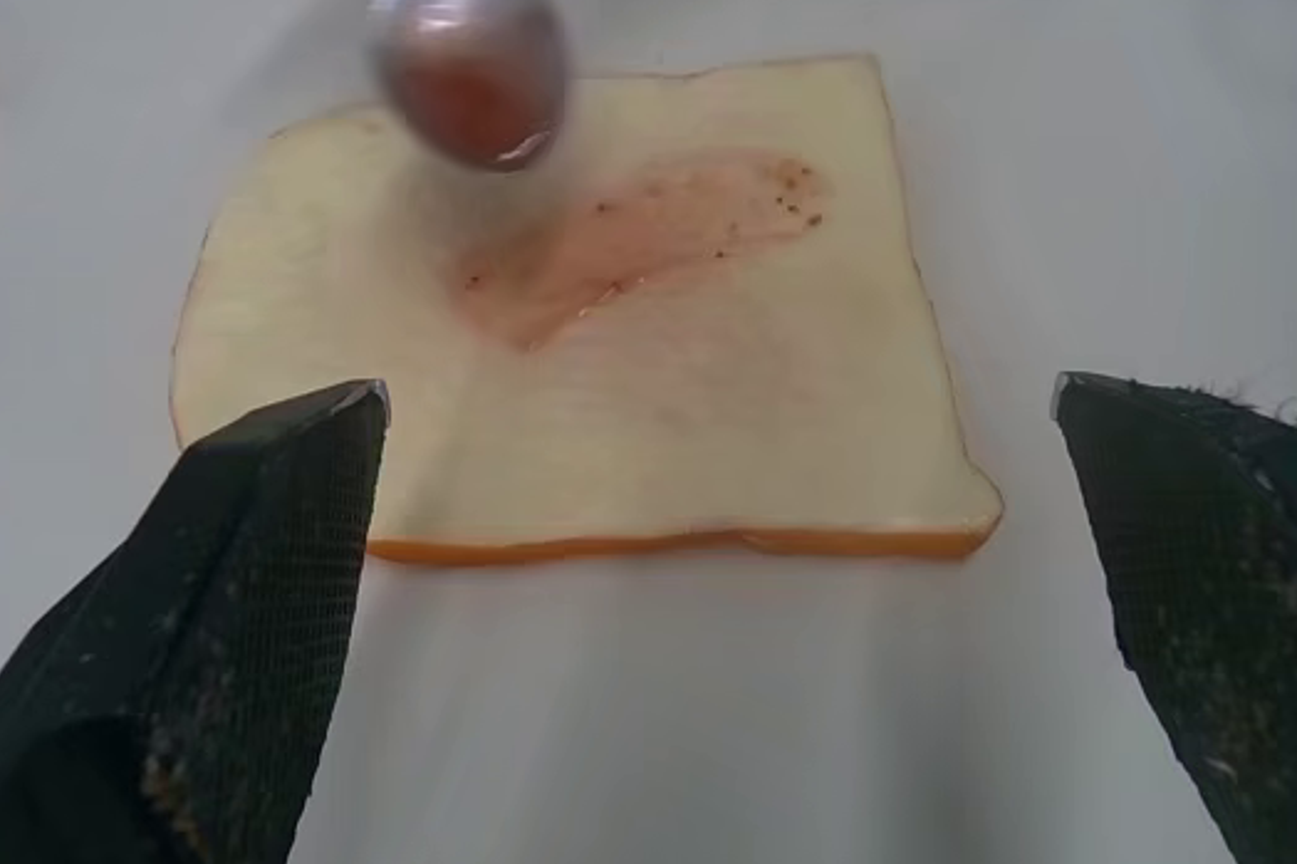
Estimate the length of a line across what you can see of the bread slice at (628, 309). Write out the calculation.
Real size ≈ 13.3 cm
Edges: (180, 314), (928, 306)
Size in pixels = √((928 - 180)² + (314 - 306)²) = 748 px
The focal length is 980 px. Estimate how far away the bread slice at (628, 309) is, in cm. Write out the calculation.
Depth = focal length · real size / size in pixels = 980 · 13.3 / 748 = 17.4 cm
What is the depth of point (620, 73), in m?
0.220
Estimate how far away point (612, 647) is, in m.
0.143
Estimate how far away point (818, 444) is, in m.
0.152
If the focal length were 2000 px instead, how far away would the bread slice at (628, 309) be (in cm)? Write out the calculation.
Depth = focal length · real size / size in pixels = 2000 · 13.3 / 748 = 35.6 cm
